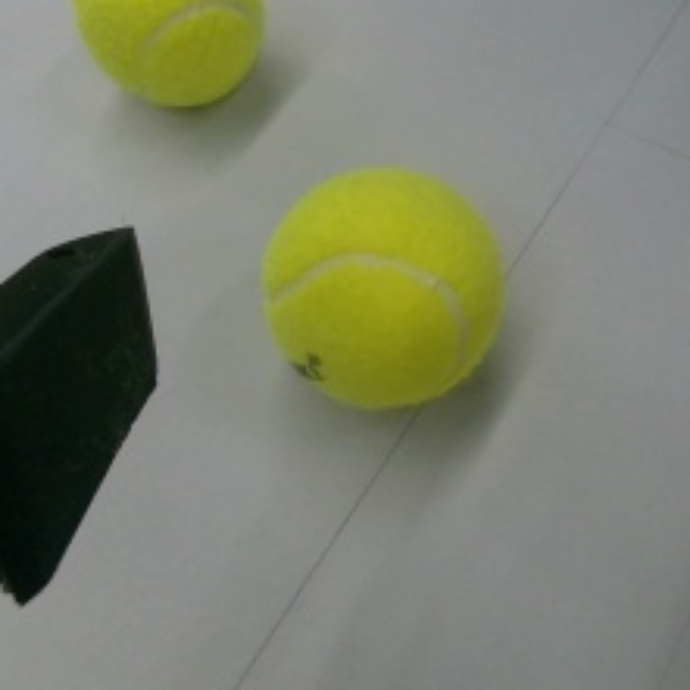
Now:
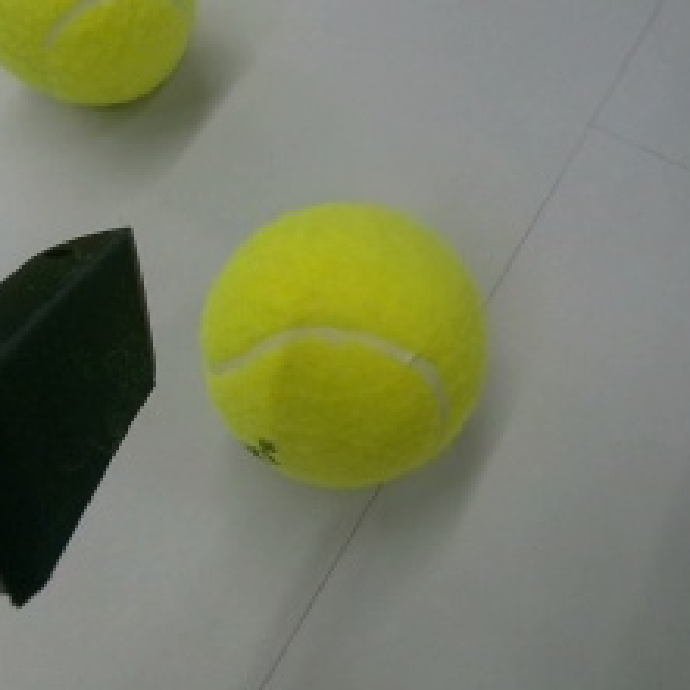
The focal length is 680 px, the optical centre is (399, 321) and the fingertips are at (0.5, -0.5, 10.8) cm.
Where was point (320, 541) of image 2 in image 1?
[357, 467]
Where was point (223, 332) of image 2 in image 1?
[280, 263]
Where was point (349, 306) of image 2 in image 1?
[384, 238]
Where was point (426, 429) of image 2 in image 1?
[447, 347]
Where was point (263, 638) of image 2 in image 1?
[305, 545]
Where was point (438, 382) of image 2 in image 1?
[458, 306]
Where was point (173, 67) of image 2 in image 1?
[244, 74]
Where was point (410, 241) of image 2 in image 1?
[437, 193]
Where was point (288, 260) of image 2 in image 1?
[335, 204]
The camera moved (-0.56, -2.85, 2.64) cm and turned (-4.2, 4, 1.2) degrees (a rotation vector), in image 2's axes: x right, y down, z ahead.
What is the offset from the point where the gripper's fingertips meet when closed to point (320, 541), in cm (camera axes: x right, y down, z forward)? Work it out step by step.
In image 1: (357, 467)
Lens distortion: small
Corrected for the turn = (357, 467) rotated by (4.2, -4, -1.2) degrees = (312, 418)
Shift in y = 418 − 541 = -123 px
Pixels from centre = 418 − 321 = 97 px
Depth = (focal length × move down − pixels from centre × move ahead) / shift = (680 × (-2.85) − 97 × 2.64) / (-123) = (-1938 − 256.08) / (-123) = -2194.08 / (-123) = 17.8 cm
Right of the camera = (x − centre x) × depth / focal length = (320 − 399) × 17.8 / 680 = -2.1 cm
Down from the camera = (y − centre y) × depth / focal length = (541 − 321) × 17.8 / 680 = 5.8 cm
From the fingertips = (right, down, depth) − fingertips = (-2.1, 5.8, 17.8) − (0.5, -0.5, 10.8) = (-2.6, 6.3, 7.0) cm
Between the fingers? no
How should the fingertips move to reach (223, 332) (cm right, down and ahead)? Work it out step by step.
In image 1: (280, 263)
Lens distortion: small
Corrected for the turn = (280, 263) rotated by (4.2, -4, -1.2) degrees = (227, 214)
Shift in y = 214 − 332 = -118 px
Pixels from centre = 214 − 321 = -107 px
Depth = (focal length × move down − pixels from centre × move ahead) / shift = (680 × (-2.85) − (-107) × 2.64) / (-118) = (-1938 − (-282.48)) / (-118) = -1655.52 / (-118) = 14.0 cm
Right of the camera = (x − centre x) × depth / focal length = (223 − 399) × 14.0 / 680 = -3.6 cm
Down from the camera = (y − centre y) × depth / focal length = (332 − 321) × 14.0 / 680 = 0.2 cm
From the fingertips = (right, down, depth) − fingertips = (-3.6, 0.2, 14.0) − (0.5, -0.5, 10.8) = (-4.1, 0.7, 3.2) cm
Between the fingers? no
